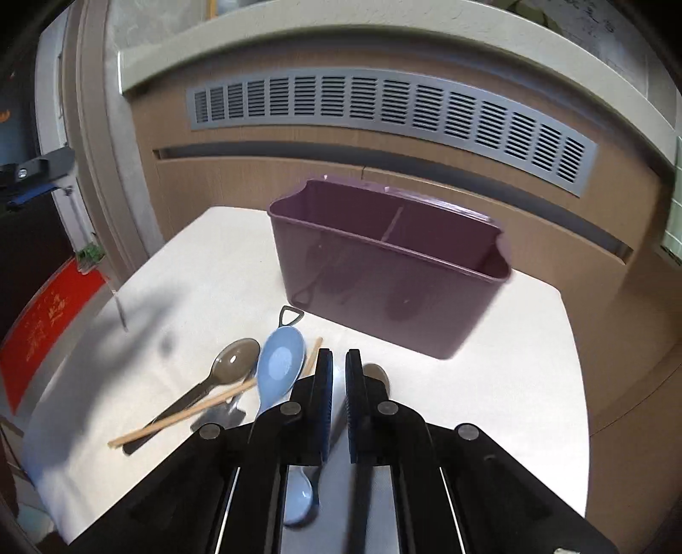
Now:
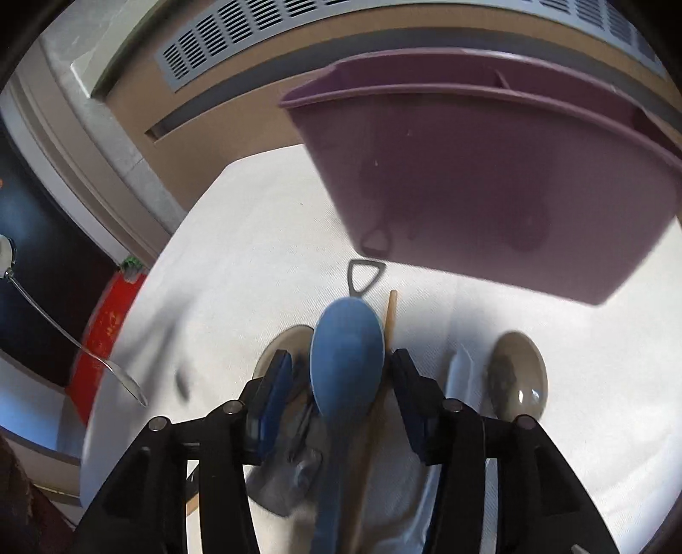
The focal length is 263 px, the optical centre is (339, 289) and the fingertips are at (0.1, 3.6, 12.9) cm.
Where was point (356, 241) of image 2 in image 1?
[290, 296]
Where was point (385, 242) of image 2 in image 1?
[307, 299]
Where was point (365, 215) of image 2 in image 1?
[300, 283]
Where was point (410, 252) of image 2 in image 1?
[320, 308]
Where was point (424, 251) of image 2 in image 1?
[331, 309]
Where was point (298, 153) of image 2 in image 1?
[267, 219]
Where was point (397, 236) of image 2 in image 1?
[316, 297]
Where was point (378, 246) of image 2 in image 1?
[302, 300]
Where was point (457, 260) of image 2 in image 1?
[352, 318]
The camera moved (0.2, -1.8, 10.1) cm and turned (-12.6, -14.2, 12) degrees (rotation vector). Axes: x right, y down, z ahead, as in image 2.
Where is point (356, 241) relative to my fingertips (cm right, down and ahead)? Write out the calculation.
Same point in image 1: (290, 296)
Lens distortion: small
Corrected for the turn = (290, 296) rotated by (12.6, 14.2, -12) degrees = (352, 241)
Disparity in x = 352 - 356 = -4 px, too small to triangulate
Depth by eye ≈ 16.3 cm
Right of the camera = (x - centre x) × depth / focal length = (356 - 339) × 16.3 / 263 = 1.1 cm
Down from the camera = (y - centre y) × depth / focal length = (241 - 289) × 16.3 / 263 = -3.0 cm
From the fingertips = (right, down, depth) - fingertips = (1.1, -3.0, 16.3) - (0.1, 3.6, 12.9) = (1.0, -6.6, 3.4) cm
Between the fingers? no
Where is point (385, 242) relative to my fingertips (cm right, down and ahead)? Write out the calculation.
Same point in image 1: (307, 299)
Lens distortion: small
Corrected for the turn = (307, 299) rotated by (12.6, 14.2, -12) degrees = (369, 240)
Disparity in x = 369 - 385 = -16 px
Pixels from centre = 369 - 339 = 30 px
Depth = (focal length × move right - pixels from centre × move ahead) / disparity = (263 × 0.2 - 30 × 10.1) / (-16) = (52.6 - 303) / (-16) = -250.4 / (-16) = 15.7 cm
Right of the camera = (x - centre x) × depth / focal length = (385 - 339) × 15.7 / 263 = 2.7 cm
Down from the camera = (y - centre y) × depth / focal length = (242 - 289) × 15.7 / 263 = -2.8 cm
From the fingertips = (right, down, depth) - fingertips = (2.7, -2.8, 15.7) - (0.1, 3.6, 12.9) = (2.6, -6.4, 2.8) cm
Between the fingers? no
